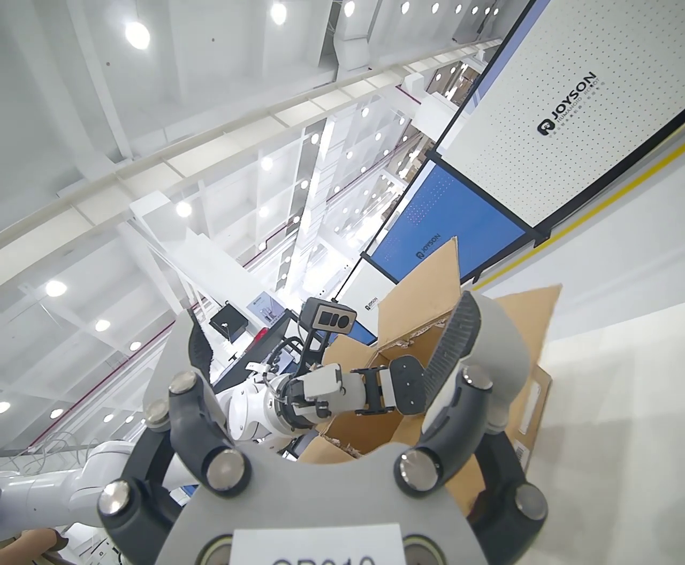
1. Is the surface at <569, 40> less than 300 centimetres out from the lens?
yes
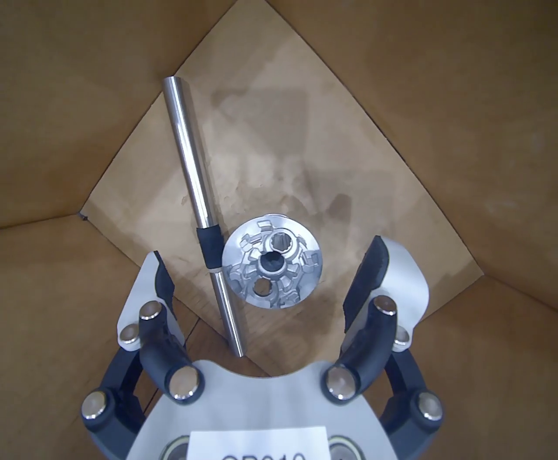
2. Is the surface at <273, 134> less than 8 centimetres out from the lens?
no
